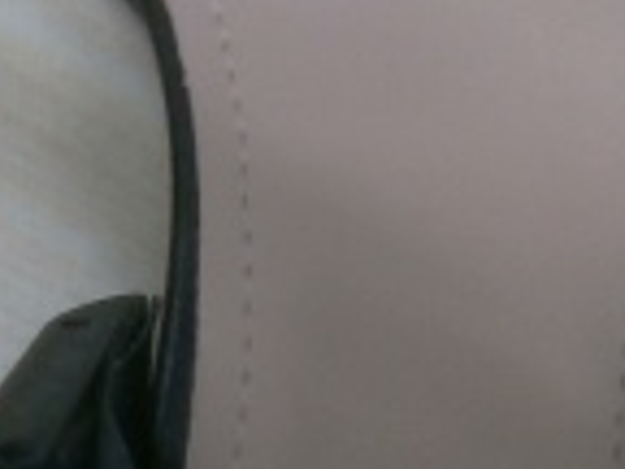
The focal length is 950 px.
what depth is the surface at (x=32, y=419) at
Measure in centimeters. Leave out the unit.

7.1

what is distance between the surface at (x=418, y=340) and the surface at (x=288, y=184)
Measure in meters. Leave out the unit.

0.017

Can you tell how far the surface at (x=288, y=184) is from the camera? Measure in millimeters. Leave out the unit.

77

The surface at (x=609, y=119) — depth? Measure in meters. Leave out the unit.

0.076

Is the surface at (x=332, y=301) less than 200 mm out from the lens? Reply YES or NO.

YES.

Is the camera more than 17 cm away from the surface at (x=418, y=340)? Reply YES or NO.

NO.

